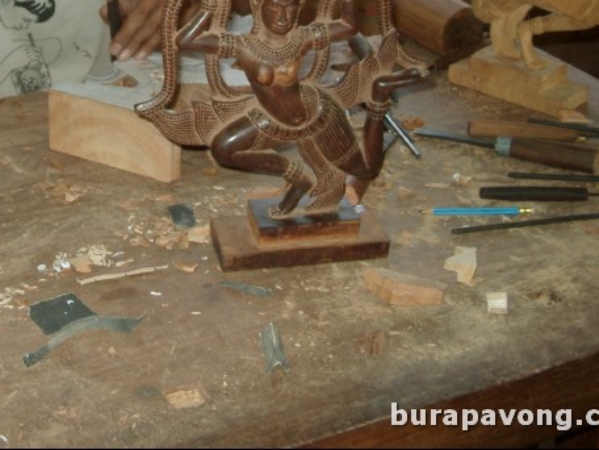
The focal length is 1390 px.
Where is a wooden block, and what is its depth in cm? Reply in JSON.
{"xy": [294, 249], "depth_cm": 133.8}
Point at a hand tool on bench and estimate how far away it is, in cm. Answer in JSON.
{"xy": [547, 220], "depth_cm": 140.0}
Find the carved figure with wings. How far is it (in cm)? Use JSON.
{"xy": [285, 73], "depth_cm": 131.7}
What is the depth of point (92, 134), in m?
1.51
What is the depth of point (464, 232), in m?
1.39
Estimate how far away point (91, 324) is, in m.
1.25
